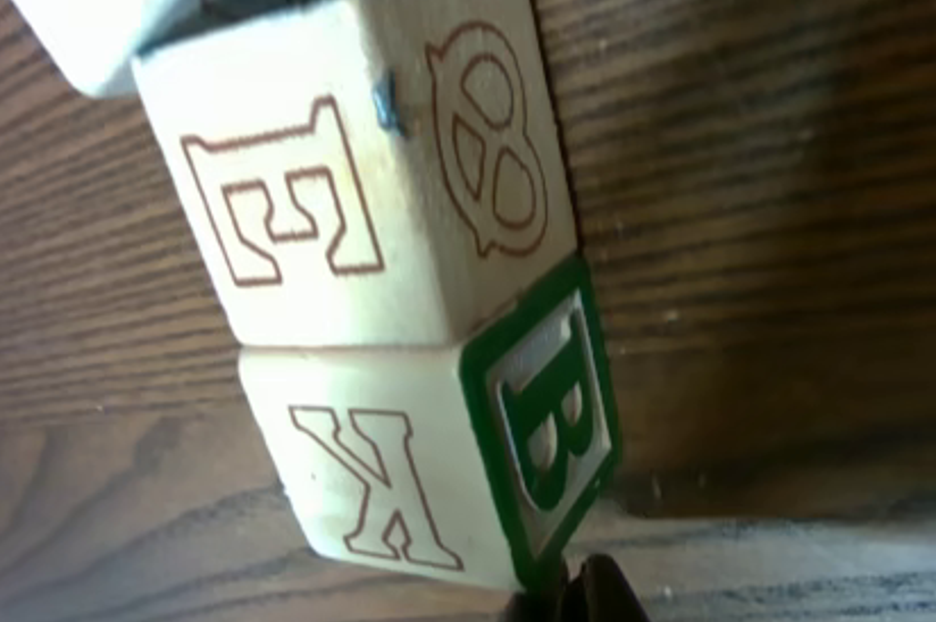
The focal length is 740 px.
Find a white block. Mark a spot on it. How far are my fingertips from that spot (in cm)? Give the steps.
Where the fingertips would meet: at (569, 594), depth ≈ 9.5 cm
White block: at (378, 232), depth ≈ 6.5 cm
Forward = object depth − fingertip depth = 6.5 − 9.5 = -3.0 cm
Right of the fingertips ≈ -1.7 cm
Down from the fingertips ≈ -4.3 cm
Total distance = √(forward² + right² + down²) = √((-3.0)² + (-1.7)² + (-4.3)²) = 5.5 cm
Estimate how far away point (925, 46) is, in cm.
6.8
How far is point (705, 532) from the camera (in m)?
0.102
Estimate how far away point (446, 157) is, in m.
0.066
